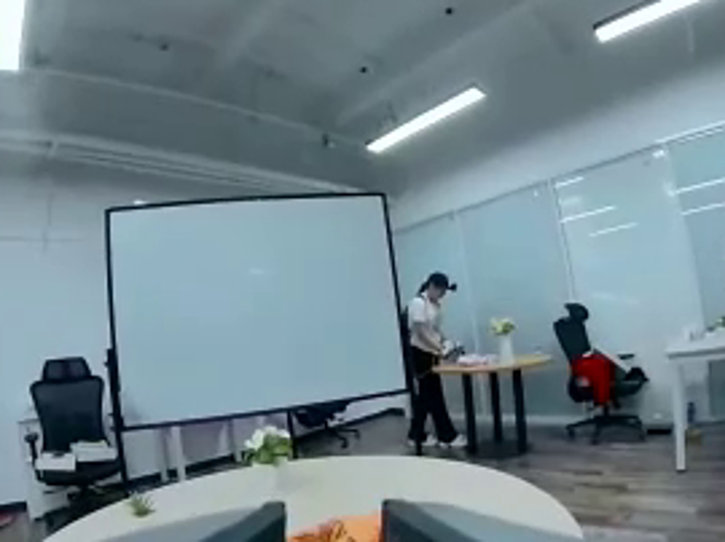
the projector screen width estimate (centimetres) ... 119
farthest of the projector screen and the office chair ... office chair
